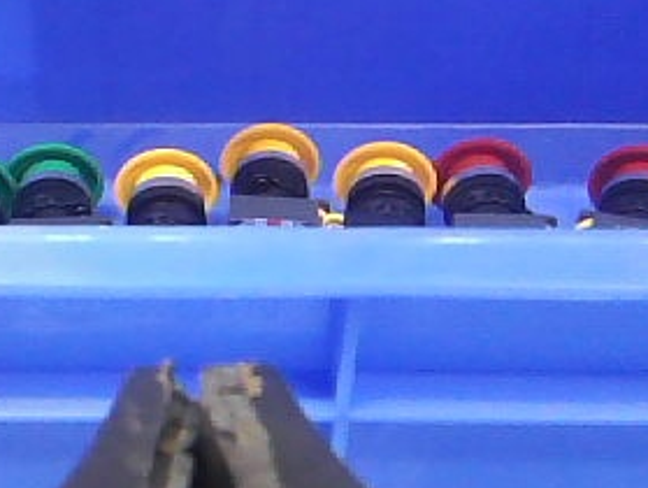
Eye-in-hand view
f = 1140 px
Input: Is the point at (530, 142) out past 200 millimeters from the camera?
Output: Yes.
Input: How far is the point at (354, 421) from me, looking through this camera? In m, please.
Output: 0.184 meters.
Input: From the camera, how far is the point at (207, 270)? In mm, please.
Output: 162 millimeters.
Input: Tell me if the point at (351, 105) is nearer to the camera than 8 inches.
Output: No.
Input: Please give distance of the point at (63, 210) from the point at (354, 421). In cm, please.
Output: 24.0 centimeters.
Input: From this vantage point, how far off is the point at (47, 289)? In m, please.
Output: 0.158 meters.
